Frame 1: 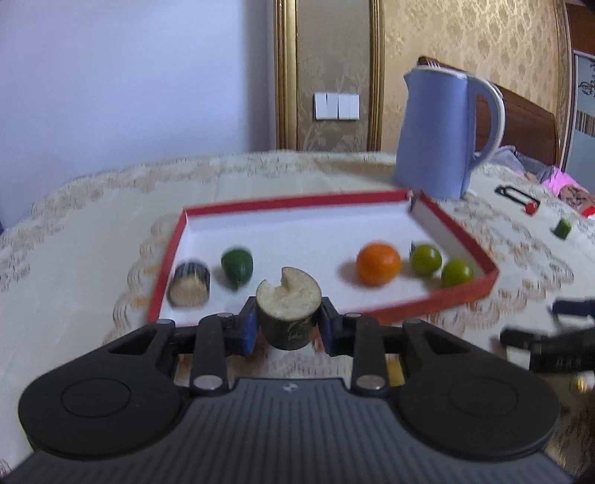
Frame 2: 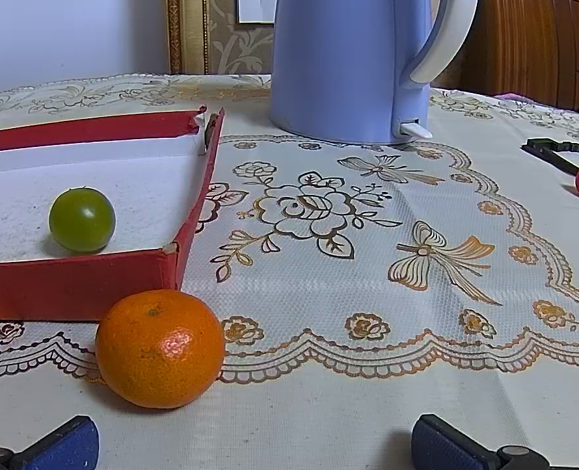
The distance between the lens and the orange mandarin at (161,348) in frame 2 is 144mm.
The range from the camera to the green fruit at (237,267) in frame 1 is 241mm.
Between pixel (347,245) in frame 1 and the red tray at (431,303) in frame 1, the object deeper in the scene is pixel (347,245) in frame 1.
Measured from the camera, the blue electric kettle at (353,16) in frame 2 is 357mm away.
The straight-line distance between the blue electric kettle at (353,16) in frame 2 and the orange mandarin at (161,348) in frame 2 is 311mm.
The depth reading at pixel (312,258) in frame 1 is 288mm.
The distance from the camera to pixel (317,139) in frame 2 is 406mm.
